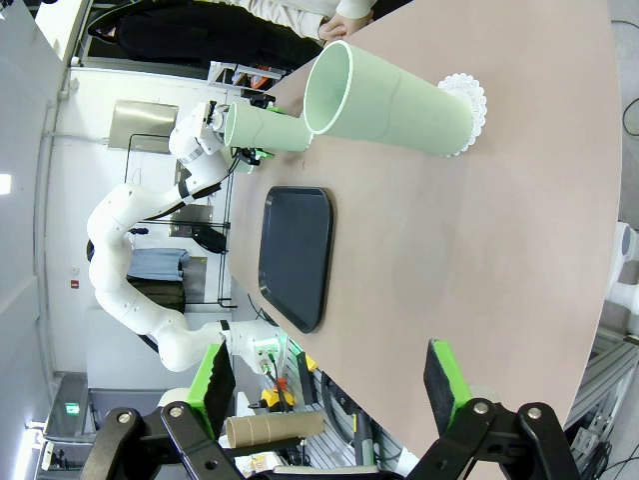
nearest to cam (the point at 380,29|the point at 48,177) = point at 380,29
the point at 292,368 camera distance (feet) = 4
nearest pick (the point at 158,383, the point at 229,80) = point at 229,80
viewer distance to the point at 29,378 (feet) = 9
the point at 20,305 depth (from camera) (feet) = 9
